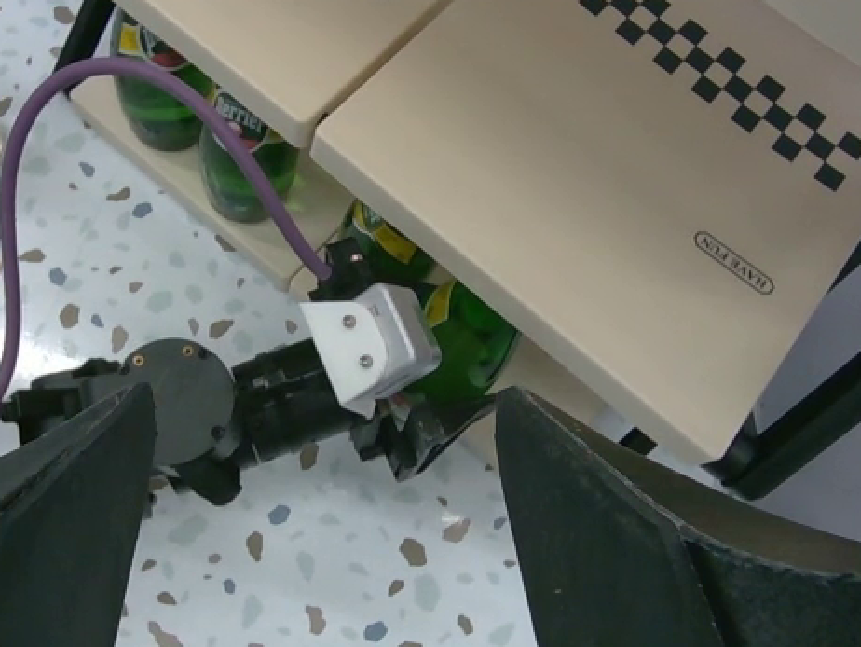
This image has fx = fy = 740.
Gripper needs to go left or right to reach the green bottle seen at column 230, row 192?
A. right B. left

B

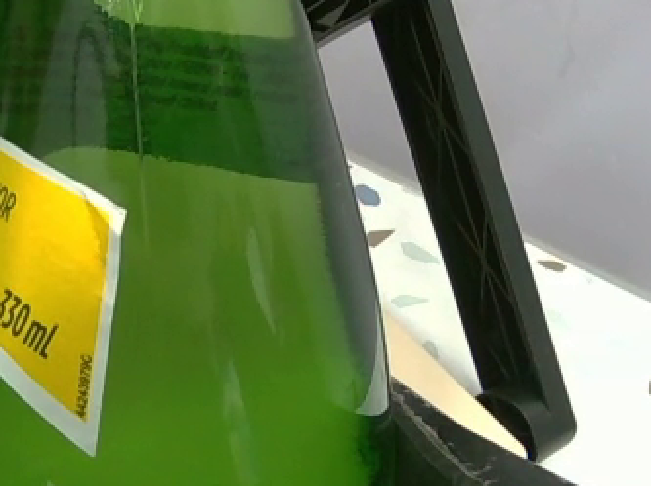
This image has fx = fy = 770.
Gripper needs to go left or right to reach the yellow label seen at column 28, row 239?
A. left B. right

A

